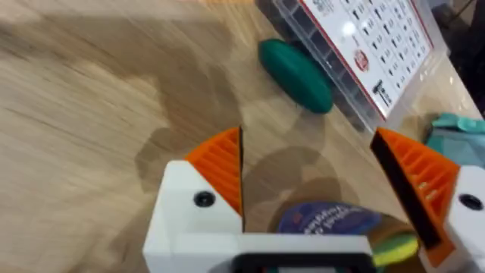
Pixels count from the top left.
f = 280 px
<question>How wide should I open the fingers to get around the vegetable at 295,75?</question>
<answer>Approximately 0.036 m.</answer>
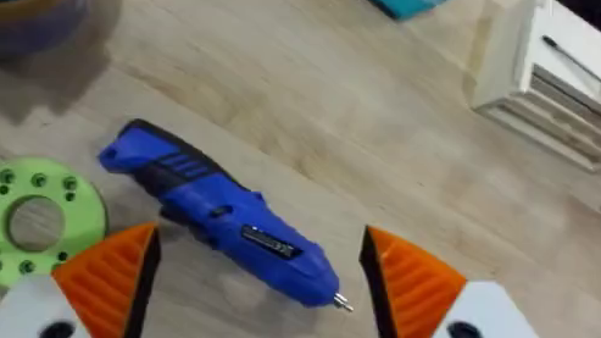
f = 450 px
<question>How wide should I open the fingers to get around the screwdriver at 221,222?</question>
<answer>Approximately 0.051 m.</answer>
